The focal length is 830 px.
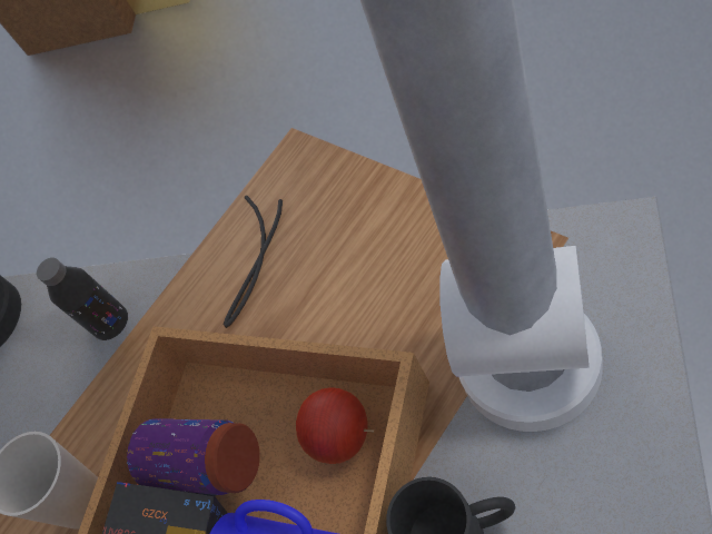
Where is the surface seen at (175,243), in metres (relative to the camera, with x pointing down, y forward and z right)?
(-0.067, 2.312, -0.509)

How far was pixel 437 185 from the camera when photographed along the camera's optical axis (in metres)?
0.554

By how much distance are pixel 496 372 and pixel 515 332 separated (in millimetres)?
58

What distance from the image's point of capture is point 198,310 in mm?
996

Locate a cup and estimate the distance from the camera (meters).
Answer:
[32, 478], 0.879 meters

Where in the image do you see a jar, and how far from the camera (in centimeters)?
(194, 455), 75.4 centimeters

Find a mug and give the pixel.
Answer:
[442,510]

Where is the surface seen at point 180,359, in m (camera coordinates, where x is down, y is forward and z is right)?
(0.107, 0.947, -0.202)

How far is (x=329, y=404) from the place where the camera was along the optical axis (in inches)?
31.55

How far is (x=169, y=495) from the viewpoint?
77.1 cm

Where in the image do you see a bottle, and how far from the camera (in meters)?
[82, 299], 0.942 meters

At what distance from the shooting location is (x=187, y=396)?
93.6cm

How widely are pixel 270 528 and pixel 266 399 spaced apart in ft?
0.595

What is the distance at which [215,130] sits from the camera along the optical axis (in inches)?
98.10

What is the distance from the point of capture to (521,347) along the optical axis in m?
0.699

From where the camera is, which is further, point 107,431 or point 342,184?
point 342,184

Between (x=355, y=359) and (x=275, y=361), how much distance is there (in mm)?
104

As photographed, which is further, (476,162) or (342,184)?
(342,184)

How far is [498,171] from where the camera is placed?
53.2cm

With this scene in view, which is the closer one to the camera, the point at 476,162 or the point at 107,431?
the point at 476,162

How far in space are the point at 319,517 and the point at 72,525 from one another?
27.4cm
